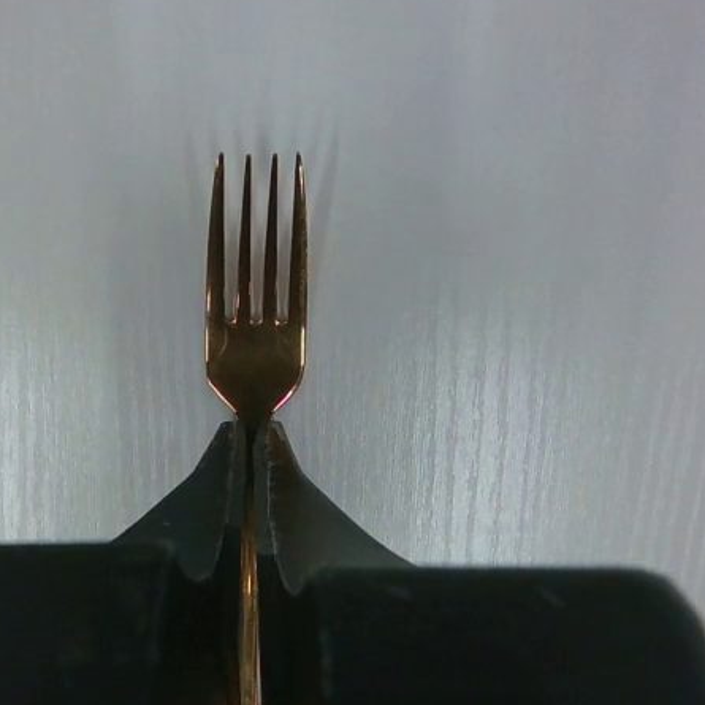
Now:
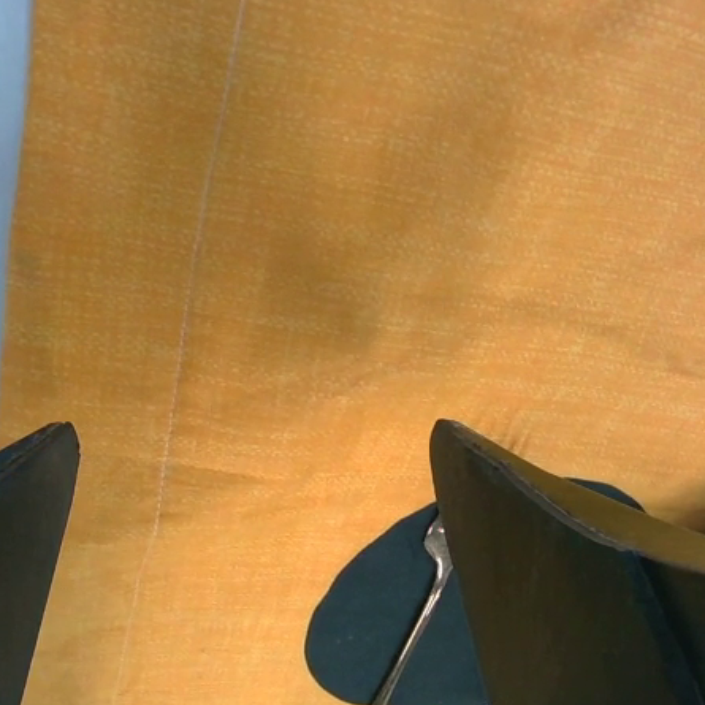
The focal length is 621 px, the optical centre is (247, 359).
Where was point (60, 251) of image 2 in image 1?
out of view
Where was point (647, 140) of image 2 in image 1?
out of view
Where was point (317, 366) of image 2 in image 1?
out of view
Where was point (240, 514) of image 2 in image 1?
out of view
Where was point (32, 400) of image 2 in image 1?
out of view
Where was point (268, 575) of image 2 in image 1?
out of view
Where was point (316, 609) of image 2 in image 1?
out of view
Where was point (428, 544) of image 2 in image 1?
out of view
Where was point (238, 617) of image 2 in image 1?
out of view
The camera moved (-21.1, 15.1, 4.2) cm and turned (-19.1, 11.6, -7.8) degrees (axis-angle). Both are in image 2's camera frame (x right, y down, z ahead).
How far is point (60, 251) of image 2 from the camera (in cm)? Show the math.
Same point in image 1: out of view, so can't triangulate
Estimated depth ≈ 15.6 cm
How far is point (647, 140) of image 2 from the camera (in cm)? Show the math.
Same point in image 1: out of view, so can't triangulate
Estimated depth ≈ 15.8 cm
